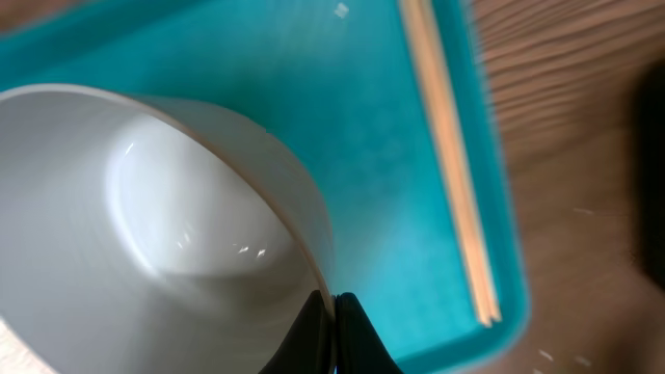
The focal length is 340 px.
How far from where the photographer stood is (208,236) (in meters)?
0.15

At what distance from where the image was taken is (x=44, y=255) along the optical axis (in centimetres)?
12.1

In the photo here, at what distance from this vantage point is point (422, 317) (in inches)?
9.73

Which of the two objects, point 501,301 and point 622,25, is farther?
point 501,301

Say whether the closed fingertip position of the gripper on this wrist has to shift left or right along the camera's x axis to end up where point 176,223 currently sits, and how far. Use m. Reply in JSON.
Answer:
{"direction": "left", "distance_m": 0.070}

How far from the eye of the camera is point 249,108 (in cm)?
18.9

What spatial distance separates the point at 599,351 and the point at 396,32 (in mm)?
307

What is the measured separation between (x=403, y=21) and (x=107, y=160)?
0.510ft

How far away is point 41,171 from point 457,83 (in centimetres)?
19.0

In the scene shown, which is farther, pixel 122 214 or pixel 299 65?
pixel 299 65

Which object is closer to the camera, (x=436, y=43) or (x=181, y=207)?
(x=181, y=207)

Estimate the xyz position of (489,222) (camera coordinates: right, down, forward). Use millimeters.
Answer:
(101, 23, 218)

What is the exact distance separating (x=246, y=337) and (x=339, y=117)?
122 mm

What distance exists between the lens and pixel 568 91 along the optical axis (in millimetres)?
202

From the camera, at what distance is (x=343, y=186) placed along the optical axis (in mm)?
208

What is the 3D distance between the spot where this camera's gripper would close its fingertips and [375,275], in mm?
142

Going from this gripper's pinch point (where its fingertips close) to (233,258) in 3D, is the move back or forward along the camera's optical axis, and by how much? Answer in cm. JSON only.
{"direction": "forward", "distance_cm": 6.0}

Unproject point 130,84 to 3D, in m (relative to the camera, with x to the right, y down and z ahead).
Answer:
(-0.109, -0.055, 0.179)

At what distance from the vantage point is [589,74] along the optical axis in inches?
7.86

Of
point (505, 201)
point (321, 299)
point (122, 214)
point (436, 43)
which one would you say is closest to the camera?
point (321, 299)

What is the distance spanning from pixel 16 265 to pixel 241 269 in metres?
0.08

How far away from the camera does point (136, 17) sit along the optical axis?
165 millimetres

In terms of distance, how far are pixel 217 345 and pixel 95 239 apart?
66 mm

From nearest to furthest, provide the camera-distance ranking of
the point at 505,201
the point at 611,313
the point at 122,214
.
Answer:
the point at 122,214 → the point at 505,201 → the point at 611,313

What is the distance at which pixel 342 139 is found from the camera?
199mm

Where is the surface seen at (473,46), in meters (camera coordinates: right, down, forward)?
(0.079, -0.080, 0.190)

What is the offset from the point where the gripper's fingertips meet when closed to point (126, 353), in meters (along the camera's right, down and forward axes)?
(-0.079, 0.031, 0.034)
